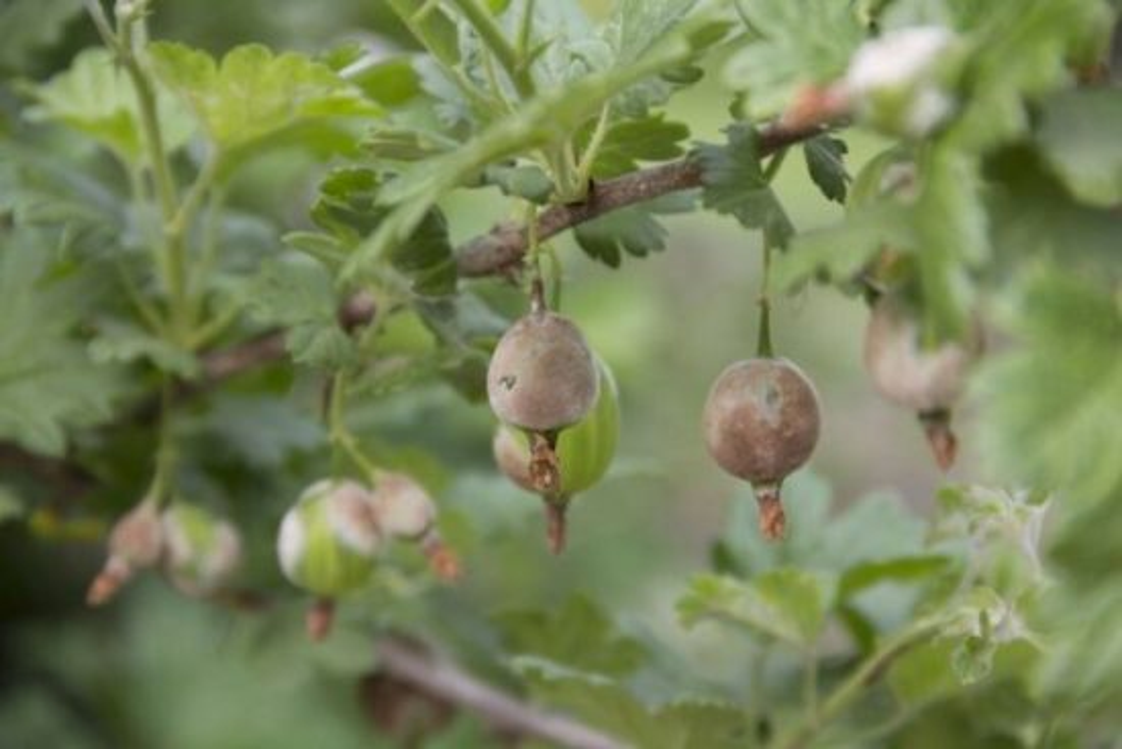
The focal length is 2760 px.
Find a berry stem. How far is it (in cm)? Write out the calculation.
Location: (766, 305)
Edges: (766, 233), (766, 358)
Span in the image = 358 - 233 = 125 px
Real span ≈ 1.4 cm
Distance from the camera = focal length × real span / span in the image = 2760 × 1.4 / 125 = 30.9 cm
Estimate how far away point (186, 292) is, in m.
0.40
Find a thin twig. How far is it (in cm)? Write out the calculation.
Location: (600, 203)
Edges: (457, 264), (821, 125)
Span in the image = √((821 - 457)² + (264 - 125)²) = 390 px
Real span ≈ 4.3 cm
Distance from the camera = focal length × real span / span in the image = 2760 × 4.3 / 390 = 30.4 cm
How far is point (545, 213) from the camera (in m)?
0.31
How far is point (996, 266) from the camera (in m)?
0.25
